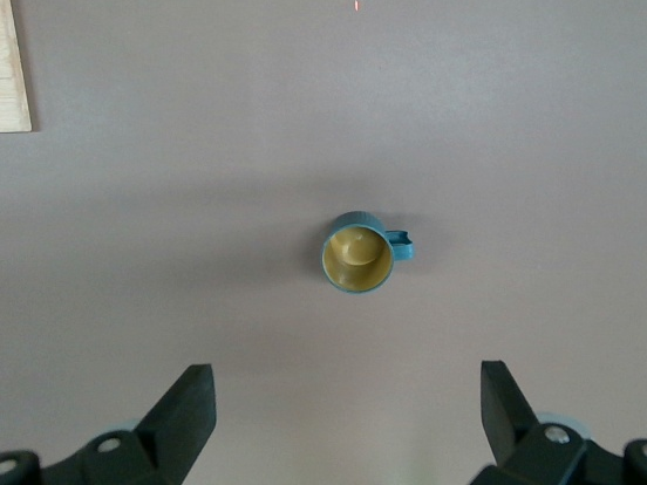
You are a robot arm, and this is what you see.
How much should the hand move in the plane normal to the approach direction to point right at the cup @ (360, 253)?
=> Shift 8 millimetres to the left and 54 millimetres down.
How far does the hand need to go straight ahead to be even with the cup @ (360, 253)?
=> I'd say 433 millimetres.
